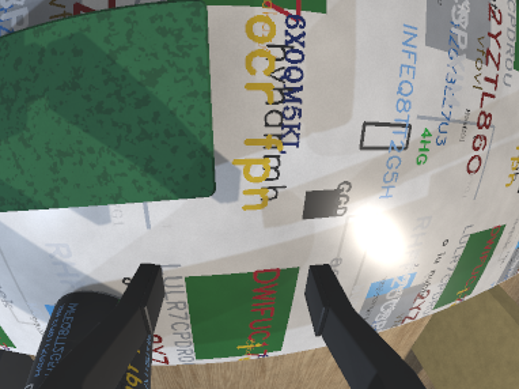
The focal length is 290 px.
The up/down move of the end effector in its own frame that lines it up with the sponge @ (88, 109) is 72 mm up.
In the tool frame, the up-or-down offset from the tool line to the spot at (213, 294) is 37 mm down.
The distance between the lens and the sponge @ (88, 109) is 84 mm.
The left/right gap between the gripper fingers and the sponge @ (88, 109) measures 47 mm to the left.
